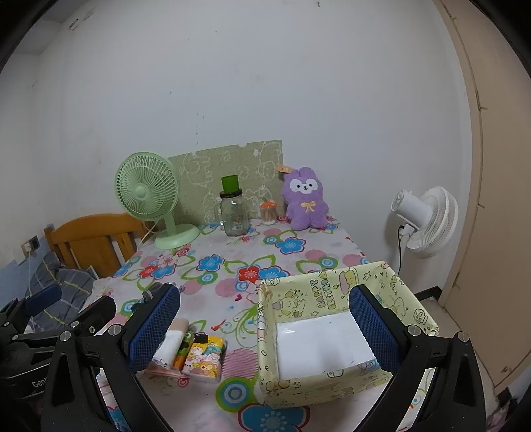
Input: If the goal is to get the white floor fan at column 430, row 216 farther from the photo's vertical midline, should I tap its left or right side?
Output: left
Input: Which direction, right or left, would the green desk fan at column 146, row 182 need to go to end up on the other side of the green lid as seen by the camera?
Output: right
Input: Does the purple plush bunny sit sideways between the green desk fan at column 146, row 182 and the image's left edge?
Output: no
Input: Seen from the camera, is the motion right or left when the hand shifts sideways from where the white floor fan at column 430, row 216 is to where the green lid is?
Output: left
